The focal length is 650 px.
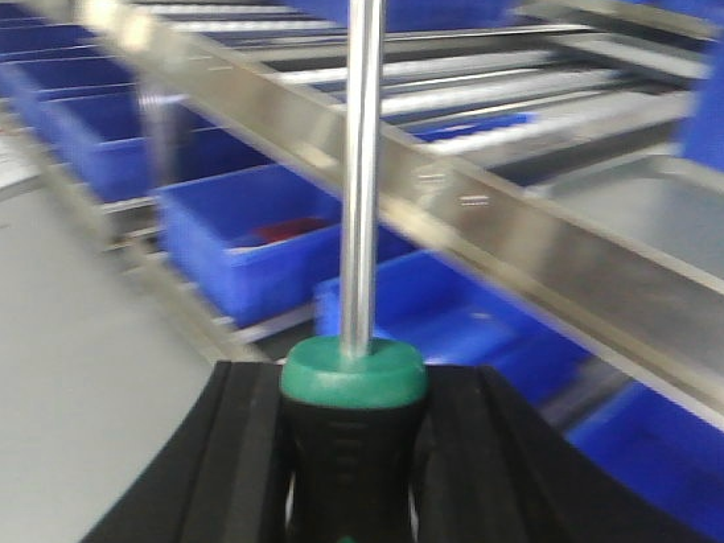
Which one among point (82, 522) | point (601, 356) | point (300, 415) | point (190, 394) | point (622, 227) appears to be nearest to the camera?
point (300, 415)

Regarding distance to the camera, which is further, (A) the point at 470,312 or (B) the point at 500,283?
(A) the point at 470,312

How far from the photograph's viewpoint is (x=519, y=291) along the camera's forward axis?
56.7 centimetres

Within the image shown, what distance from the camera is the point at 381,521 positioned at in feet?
0.35

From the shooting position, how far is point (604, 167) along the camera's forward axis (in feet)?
2.28

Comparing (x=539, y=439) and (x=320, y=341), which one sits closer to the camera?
(x=539, y=439)

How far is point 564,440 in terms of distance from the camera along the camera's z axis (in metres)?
0.10

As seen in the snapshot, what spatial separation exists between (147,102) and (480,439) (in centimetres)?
148.9

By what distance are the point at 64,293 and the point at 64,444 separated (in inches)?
23.46

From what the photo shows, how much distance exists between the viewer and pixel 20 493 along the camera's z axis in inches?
54.96

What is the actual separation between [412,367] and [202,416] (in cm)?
3.4

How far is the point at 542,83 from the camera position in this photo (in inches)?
42.70

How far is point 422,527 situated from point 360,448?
19 millimetres

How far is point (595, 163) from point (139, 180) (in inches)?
48.73

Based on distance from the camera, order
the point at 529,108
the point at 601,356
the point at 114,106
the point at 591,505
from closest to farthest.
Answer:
the point at 591,505
the point at 601,356
the point at 529,108
the point at 114,106

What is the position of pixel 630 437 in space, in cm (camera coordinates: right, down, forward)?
(43.3, 26.8, 108.2)

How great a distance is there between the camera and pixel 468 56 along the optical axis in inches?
47.24

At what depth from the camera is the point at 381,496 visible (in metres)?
0.11

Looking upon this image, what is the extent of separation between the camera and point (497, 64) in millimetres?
1181

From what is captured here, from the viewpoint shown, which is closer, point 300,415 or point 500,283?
point 300,415

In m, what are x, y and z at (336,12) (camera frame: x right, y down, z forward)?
(-0.051, -0.509, 1.267)

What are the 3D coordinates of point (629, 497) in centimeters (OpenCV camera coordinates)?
(3.2, 2.7, 8.1)

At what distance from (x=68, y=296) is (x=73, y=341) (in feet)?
0.70
